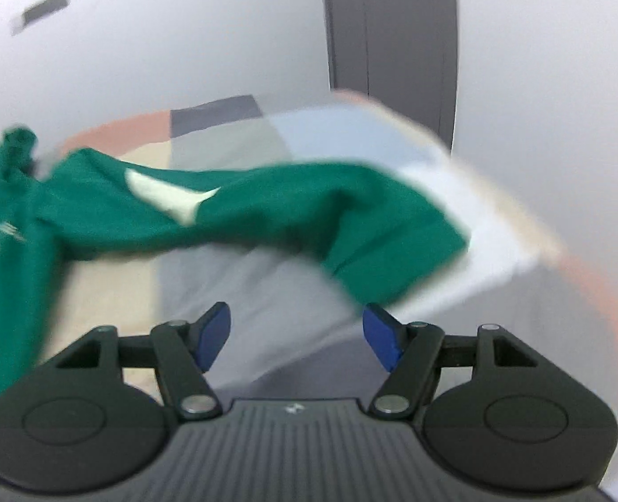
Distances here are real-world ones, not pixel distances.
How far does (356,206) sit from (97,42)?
174.2 cm

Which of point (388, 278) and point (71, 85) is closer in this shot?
point (388, 278)

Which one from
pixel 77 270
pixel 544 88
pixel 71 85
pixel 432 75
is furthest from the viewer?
pixel 71 85

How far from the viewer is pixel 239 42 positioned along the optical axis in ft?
4.763

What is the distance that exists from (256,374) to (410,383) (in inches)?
5.98

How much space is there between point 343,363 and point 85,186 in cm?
32.1

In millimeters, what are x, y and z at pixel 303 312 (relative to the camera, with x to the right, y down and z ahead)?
(-3, 43, 231)

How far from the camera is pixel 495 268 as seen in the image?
22.8 centimetres

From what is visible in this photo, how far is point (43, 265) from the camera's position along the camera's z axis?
0.773 ft

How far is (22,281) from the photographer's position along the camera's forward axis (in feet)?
0.723

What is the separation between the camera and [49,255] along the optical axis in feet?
0.801

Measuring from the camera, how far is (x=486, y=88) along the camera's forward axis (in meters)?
0.786

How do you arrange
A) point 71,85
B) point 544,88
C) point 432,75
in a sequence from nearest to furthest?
point 544,88, point 432,75, point 71,85

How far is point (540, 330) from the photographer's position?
0.180m

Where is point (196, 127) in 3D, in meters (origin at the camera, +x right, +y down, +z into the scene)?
(-0.194, -0.213, 0.520)

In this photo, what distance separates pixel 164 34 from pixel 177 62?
0.177m

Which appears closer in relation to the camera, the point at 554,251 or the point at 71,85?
the point at 554,251

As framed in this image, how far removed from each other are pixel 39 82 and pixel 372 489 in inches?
78.21

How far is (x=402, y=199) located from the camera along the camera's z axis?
9.26 inches

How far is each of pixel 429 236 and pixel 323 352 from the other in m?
0.108

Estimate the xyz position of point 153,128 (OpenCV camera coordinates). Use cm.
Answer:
(-28.7, -22.5, 53.1)

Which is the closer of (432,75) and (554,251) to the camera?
(554,251)

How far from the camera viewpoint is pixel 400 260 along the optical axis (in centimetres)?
21.8
